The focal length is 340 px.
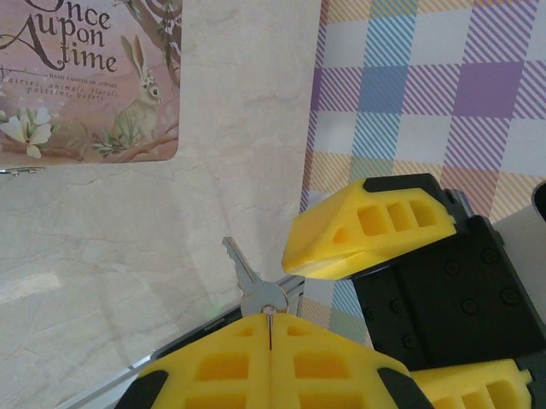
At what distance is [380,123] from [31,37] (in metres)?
0.591

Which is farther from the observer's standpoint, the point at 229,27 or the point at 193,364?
the point at 229,27

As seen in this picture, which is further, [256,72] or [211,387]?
[256,72]

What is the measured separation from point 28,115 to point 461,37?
644 millimetres

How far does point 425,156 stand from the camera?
62.4cm

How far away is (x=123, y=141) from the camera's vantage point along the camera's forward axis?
0.264 metres

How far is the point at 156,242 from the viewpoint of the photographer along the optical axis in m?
0.417

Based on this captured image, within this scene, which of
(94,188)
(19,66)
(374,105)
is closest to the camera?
(19,66)

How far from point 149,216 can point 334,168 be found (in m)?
0.443

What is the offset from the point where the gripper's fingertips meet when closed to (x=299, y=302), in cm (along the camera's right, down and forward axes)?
(7.5, 19.9, 71.2)

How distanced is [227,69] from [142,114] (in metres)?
0.224

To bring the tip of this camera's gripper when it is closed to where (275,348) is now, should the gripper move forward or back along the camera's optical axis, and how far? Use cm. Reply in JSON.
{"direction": "back", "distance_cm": 2.2}

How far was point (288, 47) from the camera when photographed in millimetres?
570

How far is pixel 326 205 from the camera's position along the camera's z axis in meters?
0.117

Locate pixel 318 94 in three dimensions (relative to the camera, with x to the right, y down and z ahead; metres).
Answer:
(0.109, -0.242, 0.724)

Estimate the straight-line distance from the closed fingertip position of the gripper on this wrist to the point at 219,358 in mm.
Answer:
25

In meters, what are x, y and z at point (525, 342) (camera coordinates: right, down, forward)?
(0.092, 0.049, 0.118)

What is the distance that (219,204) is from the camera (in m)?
0.500

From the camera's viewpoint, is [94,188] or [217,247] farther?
[217,247]

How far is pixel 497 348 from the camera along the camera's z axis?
124 mm

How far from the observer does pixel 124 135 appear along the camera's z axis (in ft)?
0.865

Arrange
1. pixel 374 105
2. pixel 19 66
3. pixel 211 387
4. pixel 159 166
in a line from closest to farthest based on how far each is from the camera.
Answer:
pixel 211 387, pixel 19 66, pixel 159 166, pixel 374 105

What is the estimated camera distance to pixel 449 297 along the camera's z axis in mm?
139

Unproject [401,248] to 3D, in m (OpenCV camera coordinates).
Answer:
(0.046, 0.015, 0.116)

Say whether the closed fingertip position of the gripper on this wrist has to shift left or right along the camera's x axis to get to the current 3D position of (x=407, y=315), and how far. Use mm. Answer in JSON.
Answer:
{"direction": "right", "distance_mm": 62}

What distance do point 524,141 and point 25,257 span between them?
2.285ft

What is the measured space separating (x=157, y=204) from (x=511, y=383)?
0.375m
